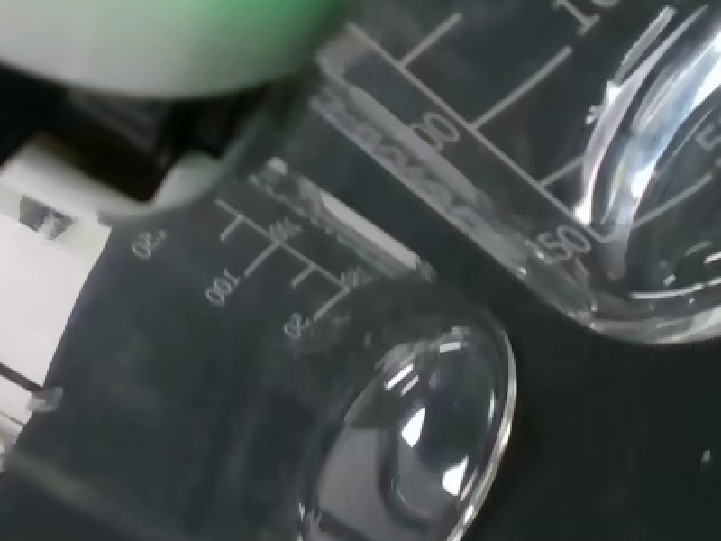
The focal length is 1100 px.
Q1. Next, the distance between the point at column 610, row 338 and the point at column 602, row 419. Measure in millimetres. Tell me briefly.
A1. Just about 14 mm.

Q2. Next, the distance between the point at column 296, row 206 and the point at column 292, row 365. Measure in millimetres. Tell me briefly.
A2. Just about 38 mm.

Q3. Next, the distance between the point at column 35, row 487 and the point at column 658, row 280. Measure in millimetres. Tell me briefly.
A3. Just about 296 mm.

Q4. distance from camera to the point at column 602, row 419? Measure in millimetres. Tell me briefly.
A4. About 160 mm.

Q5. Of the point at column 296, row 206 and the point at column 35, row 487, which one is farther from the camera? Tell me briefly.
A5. That's the point at column 35, row 487.

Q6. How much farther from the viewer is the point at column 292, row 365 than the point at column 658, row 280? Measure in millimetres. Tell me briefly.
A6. It's 50 mm deeper.

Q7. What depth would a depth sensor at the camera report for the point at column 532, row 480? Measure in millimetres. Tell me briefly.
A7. 166 mm or so.

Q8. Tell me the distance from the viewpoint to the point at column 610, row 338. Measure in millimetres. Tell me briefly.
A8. Close to 169 mm.

